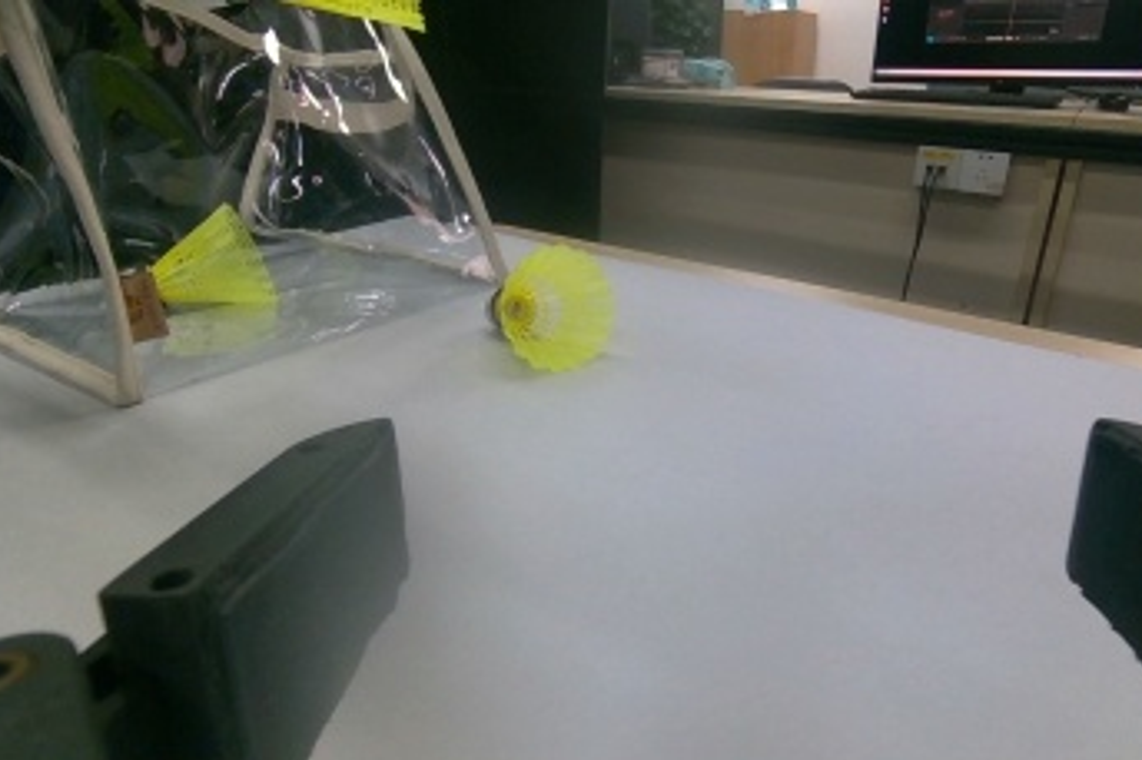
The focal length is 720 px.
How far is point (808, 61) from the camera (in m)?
2.181
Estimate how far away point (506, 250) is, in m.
0.593
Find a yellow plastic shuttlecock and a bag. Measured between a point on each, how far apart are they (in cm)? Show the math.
Yellow plastic shuttlecock: pixel (552, 303), depth ≈ 38.6 cm
Bag: pixel (227, 204), depth ≈ 41.1 cm
Gap across the image ≈ 20.1 cm
Depth gap = 41.1 − 38.6 = 2.5 cm
Straight-line distance = √(gap across the image² + depth gap²) = √(20.1² + 2.5²) = 20.3 cm
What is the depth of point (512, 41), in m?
1.146
